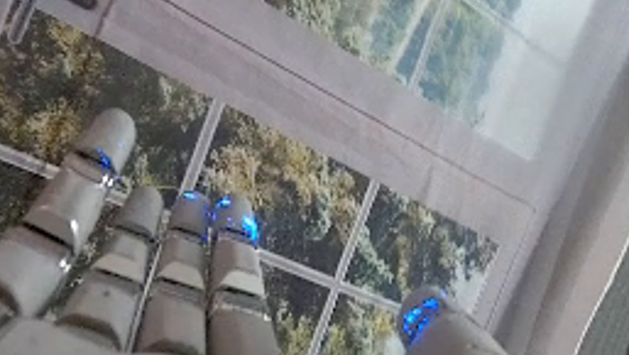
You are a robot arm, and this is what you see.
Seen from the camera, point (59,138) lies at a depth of 18.2 inches.
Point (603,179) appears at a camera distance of 29.6 inches.
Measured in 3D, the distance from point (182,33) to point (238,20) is 2.2 inches.
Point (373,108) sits 23.9 inches from the camera.
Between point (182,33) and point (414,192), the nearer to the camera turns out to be point (182,33).
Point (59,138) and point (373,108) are 12.6 inches apart.
